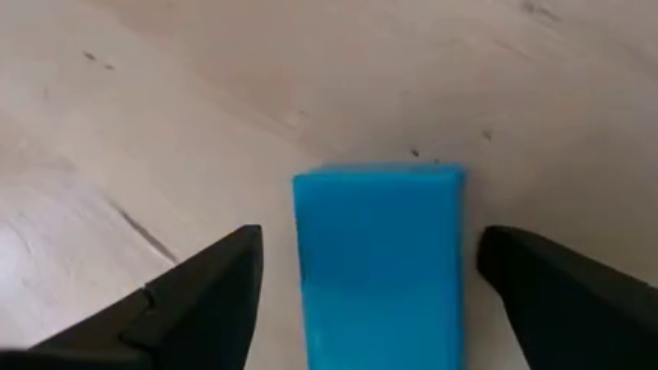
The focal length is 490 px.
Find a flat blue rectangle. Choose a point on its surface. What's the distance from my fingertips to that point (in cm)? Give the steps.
Where the fingertips would meet: pixel (388, 244), depth ≈ 10.9 cm
Flat blue rectangle: pixel (379, 294), depth ≈ 9.2 cm
Forward = object depth - fingertip depth = 9.2 - 10.9 = -1.7 cm
Right of the fingertips ≈ -0.3 cm
Down from the fingertips ≈ 0.7 cm
Distance = √(forward² + right² + down²) = √((-1.7)² + (-0.3)² + 0.7²) = 1.9 cm
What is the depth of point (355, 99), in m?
0.10
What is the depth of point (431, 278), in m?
0.09
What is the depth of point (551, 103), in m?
0.09
